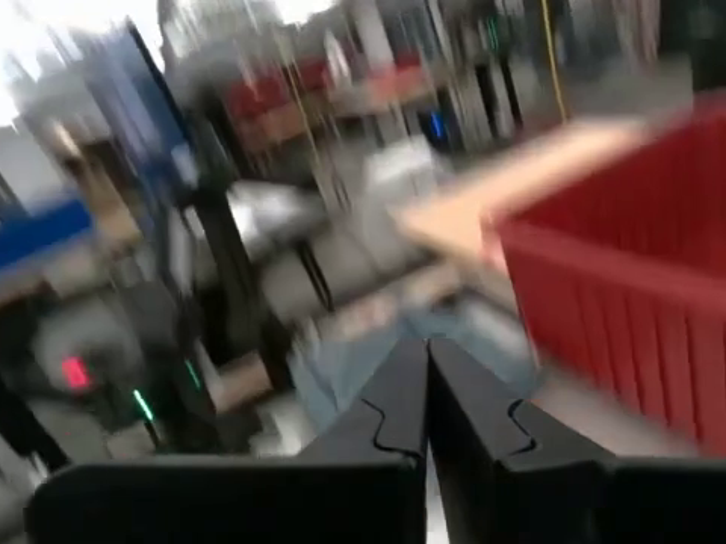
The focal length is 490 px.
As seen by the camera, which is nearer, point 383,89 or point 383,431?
point 383,431

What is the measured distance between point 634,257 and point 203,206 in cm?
64.4

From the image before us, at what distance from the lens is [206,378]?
639mm

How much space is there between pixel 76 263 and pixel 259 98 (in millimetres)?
2450

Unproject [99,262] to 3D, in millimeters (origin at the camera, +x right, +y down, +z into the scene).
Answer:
(-947, -35, 1774)

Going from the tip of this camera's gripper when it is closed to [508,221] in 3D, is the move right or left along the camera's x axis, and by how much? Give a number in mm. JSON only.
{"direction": "right", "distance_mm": 176}

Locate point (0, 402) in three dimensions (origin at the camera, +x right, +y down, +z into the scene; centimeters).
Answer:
(-47.4, 17.1, 64.7)

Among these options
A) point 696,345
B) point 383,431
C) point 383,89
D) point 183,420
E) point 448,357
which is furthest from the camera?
point 383,89

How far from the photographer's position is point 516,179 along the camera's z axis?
1.392 m

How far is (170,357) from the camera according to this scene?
0.614m

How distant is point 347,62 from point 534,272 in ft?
12.430

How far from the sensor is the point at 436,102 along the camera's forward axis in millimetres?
3848

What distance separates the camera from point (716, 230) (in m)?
0.742

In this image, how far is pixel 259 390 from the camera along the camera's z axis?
81.1cm

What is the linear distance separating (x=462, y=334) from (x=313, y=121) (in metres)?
3.461

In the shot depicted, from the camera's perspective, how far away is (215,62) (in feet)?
12.088

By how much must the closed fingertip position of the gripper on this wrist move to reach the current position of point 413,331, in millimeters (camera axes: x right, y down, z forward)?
(67, 77, 666)

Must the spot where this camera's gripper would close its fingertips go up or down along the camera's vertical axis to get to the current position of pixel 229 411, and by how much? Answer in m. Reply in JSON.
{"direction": "down", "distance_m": 0.165}

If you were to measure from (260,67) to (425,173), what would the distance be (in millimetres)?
1898

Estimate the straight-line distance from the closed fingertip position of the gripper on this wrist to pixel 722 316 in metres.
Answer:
0.372

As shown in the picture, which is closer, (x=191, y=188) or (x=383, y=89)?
(x=191, y=188)

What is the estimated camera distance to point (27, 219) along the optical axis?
66.06 inches

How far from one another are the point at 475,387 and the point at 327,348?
74.6 centimetres

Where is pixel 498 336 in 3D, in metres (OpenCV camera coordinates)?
(0.216, 0.102, 0.769)

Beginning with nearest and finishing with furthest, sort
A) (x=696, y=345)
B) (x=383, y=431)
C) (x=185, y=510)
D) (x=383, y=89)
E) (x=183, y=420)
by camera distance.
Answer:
(x=185, y=510), (x=383, y=431), (x=696, y=345), (x=183, y=420), (x=383, y=89)

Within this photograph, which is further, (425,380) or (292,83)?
(292,83)

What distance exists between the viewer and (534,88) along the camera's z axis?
405.6cm
